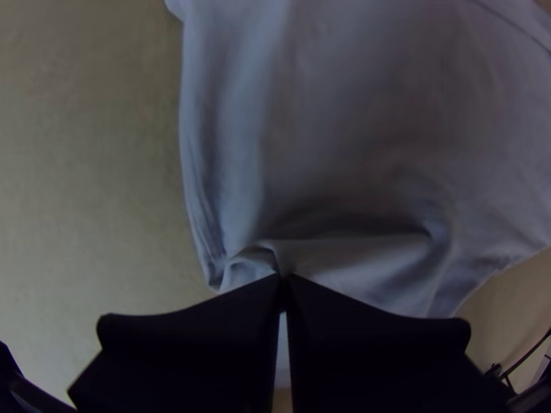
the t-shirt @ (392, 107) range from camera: 0.146 m
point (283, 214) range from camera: 0.142 m
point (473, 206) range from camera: 0.155 m
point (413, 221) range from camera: 0.153 m
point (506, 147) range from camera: 0.155 m
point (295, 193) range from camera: 0.141 m
